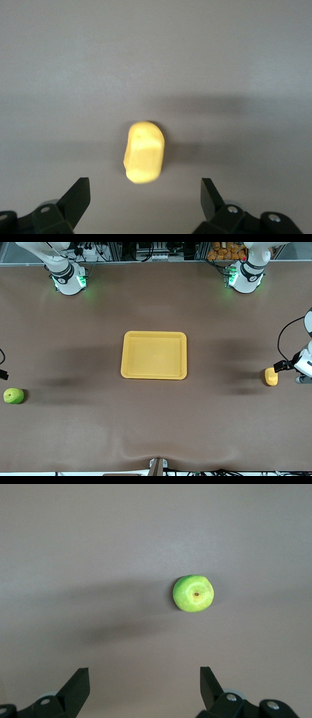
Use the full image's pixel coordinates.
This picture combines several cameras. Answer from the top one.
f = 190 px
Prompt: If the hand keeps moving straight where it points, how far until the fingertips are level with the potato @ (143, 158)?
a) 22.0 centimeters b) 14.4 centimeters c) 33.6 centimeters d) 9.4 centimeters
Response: d

